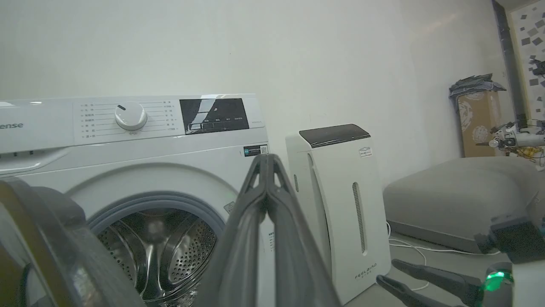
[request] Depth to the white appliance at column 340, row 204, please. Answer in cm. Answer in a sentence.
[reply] Relative to the camera, the white appliance at column 340, row 204 sits at a depth of 83.9 centimeters.
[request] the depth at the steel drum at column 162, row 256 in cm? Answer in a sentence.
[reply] The camera is separated from the steel drum at column 162, row 256 by 74.7 centimeters.
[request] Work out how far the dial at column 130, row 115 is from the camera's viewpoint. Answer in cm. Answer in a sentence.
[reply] The depth of the dial at column 130, row 115 is 40.8 centimeters.
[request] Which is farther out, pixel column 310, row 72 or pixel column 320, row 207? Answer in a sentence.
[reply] Comparing pixel column 310, row 72 with pixel column 320, row 207, the object at greater depth is pixel column 310, row 72.
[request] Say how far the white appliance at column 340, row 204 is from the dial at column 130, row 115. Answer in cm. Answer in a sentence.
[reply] In the real scene, the white appliance at column 340, row 204 and the dial at column 130, row 115 are separated by 76.7 centimeters, point to point.
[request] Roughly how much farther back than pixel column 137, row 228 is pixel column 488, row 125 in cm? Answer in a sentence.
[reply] Pixel column 488, row 125 is more remote from the camera than pixel column 137, row 228 by 87.5 centimeters.
